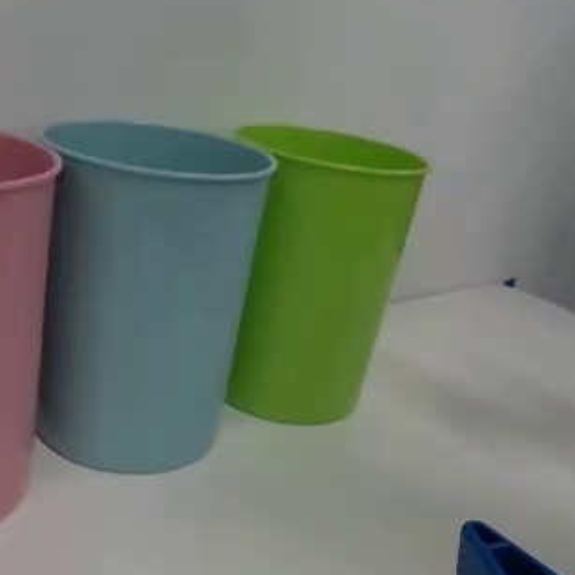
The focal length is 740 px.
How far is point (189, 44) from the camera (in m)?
0.607
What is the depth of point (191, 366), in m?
0.520
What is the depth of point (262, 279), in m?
0.597
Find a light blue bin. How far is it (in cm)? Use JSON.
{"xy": [151, 259], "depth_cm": 47.0}
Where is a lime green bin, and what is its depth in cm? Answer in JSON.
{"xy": [334, 230], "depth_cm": 56.8}
